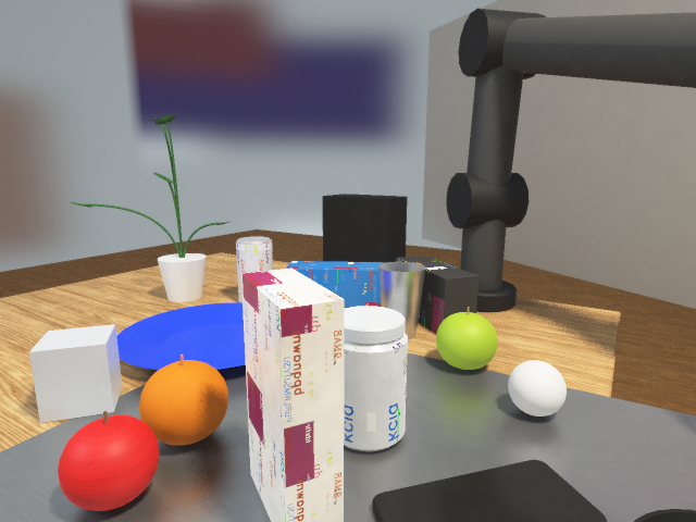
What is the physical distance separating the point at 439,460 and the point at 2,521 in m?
0.343

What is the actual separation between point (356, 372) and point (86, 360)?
280 millimetres

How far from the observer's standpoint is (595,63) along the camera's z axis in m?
0.585

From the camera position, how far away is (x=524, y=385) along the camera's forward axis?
0.454 meters

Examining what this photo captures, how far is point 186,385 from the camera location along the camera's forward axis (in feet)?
1.307

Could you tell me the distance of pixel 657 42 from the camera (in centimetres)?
51.3

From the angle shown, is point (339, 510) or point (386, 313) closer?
point (339, 510)

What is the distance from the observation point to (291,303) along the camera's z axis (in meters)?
0.268

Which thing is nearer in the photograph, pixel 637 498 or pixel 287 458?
pixel 287 458

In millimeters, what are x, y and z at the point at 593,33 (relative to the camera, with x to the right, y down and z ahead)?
(316, -294, 580)

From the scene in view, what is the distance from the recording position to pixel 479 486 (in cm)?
35.6

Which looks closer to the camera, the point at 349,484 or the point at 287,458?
the point at 287,458

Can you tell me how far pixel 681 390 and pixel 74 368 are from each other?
2277 mm

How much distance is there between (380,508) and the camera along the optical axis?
33.3cm

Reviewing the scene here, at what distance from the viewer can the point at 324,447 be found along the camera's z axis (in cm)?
29.4

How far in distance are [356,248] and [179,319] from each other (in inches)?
85.35

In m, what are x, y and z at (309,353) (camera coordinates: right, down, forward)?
(-0.024, 0.057, 0.276)
